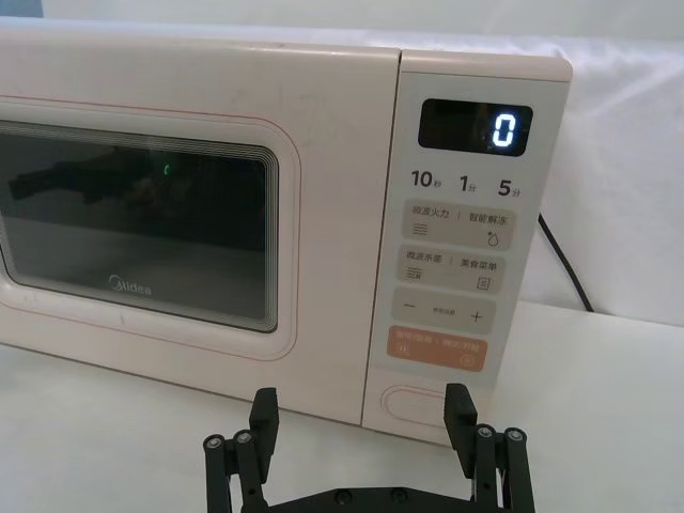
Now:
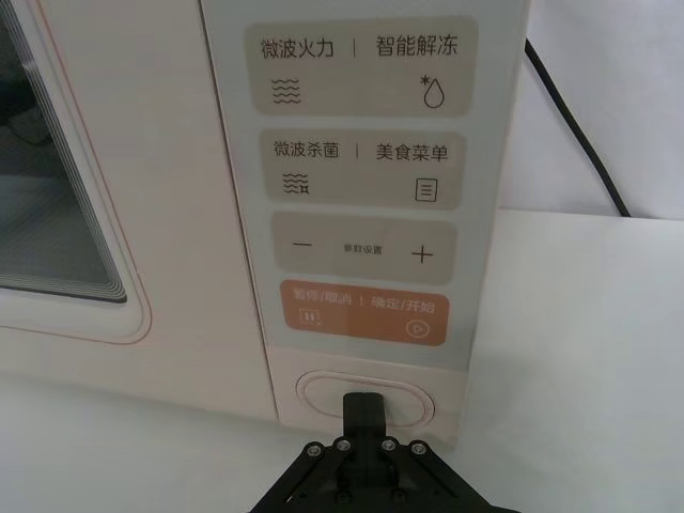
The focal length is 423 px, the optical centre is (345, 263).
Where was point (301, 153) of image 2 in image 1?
[421, 258]
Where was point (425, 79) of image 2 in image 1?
[490, 233]
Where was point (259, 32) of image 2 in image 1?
[413, 202]
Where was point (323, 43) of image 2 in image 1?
[444, 211]
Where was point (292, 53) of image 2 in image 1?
[427, 213]
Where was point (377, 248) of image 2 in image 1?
[452, 311]
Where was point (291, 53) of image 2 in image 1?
[427, 213]
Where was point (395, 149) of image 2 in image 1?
[471, 262]
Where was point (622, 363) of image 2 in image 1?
[585, 411]
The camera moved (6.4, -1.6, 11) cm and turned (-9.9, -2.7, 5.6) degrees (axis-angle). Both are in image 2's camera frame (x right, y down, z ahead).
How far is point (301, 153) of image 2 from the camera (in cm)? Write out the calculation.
Match in image 1: (421, 258)
Lens distortion: small
Corrected for the turn = (421, 258) rotated by (9.9, 2.7, -5.6) degrees = (439, 175)
Parallax in x = 439 - 301 = 138 px
Pixels from centre = 439 - 345 = 94 px
Depth = (focal length * move right - pixels from centre * move ahead) / parallax = (423 * 6.4 - 94 * 11) / 138 = (2707.2 - 1034) / 138 = 1673.2 / 138 = 12.1 cm
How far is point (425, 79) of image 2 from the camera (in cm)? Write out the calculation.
Match in image 1: (490, 233)
Lens distortion: small
Corrected for the turn = (490, 233) rotated by (9.9, 2.7, -5.6) degrees = (510, 141)
Parallax in x = 510 - 425 = 85 px
Pixels from centre = 510 - 345 = 165 px
Depth = (focal length * move right - pixels from centre * move ahead) / parallax = (423 * 6.4 - 165 * 11) / 85 = (2707.2 - 1815) / 85 = 892.2 / 85 = 10.5 cm
